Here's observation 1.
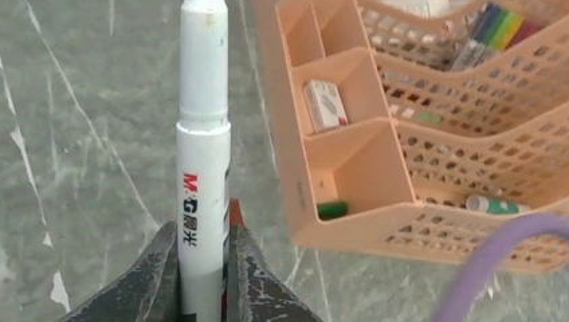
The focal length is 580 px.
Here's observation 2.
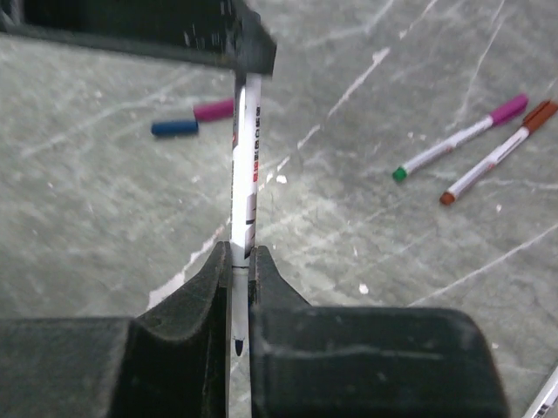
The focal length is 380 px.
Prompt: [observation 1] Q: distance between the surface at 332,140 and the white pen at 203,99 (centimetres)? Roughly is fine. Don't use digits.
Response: Forty-two centimetres

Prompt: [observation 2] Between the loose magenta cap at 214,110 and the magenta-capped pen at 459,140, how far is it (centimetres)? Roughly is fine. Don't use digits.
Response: Twenty-two centimetres

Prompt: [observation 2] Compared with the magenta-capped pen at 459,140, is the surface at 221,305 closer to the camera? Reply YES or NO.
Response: YES

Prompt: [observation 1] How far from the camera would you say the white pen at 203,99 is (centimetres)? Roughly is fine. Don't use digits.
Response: Ten centimetres

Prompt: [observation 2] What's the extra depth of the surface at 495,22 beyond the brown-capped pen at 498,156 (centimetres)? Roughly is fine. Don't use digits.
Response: Seven centimetres

